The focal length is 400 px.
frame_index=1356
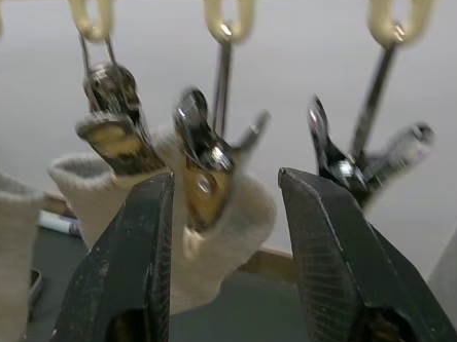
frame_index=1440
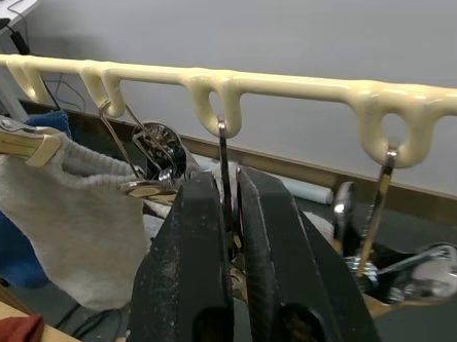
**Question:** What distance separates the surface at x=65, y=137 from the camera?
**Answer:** 19.2 cm.

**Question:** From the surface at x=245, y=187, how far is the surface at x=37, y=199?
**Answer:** 14.7 cm.

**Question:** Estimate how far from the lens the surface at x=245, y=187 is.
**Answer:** 9.4 cm.

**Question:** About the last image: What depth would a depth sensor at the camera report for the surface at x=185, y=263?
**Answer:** 6.6 cm.

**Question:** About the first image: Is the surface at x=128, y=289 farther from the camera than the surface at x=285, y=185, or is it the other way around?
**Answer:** The surface at x=285, y=185.

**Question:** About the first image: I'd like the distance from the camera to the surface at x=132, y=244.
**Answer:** 7.0 cm.

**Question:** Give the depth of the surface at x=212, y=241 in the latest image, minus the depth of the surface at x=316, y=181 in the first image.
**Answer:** -2.1 cm.

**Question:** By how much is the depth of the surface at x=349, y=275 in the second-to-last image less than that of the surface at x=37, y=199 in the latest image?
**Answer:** 13.1 cm.

